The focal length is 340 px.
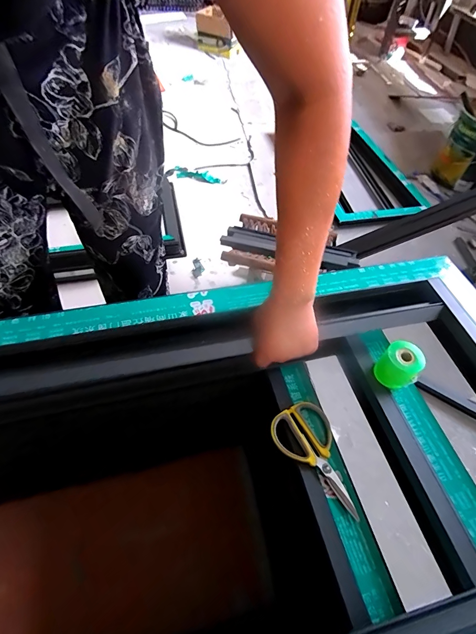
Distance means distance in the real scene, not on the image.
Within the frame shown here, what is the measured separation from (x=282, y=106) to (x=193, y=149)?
71.44 inches

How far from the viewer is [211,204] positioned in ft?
5.383

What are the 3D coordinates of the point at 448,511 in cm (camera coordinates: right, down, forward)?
(25.1, 23.2, 40.7)

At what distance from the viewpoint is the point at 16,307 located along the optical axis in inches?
24.25

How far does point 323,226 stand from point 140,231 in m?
0.328

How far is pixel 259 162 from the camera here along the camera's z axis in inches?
71.52

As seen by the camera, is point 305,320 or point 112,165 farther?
point 112,165

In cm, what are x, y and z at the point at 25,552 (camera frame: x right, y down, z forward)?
(-61.8, 68.7, 99.3)

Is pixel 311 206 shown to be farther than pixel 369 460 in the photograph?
No

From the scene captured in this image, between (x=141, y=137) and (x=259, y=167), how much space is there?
1433 mm

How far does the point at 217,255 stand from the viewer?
4.578ft

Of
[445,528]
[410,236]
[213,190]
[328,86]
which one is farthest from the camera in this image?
[213,190]

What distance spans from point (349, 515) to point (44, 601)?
0.940 m

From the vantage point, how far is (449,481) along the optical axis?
0.429 m

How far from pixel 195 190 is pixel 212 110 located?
965mm

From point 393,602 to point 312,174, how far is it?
0.494 m

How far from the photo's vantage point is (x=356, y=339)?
1.812 ft

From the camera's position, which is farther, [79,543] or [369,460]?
[79,543]

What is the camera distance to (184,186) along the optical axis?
65.61 inches

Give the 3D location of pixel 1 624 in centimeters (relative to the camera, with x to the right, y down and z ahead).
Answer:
(-57.6, 75.1, 83.1)

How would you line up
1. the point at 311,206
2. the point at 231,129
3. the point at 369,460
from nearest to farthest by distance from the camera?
the point at 311,206 → the point at 369,460 → the point at 231,129

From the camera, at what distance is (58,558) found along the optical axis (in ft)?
3.325

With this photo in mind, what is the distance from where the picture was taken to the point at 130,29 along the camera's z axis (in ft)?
1.358
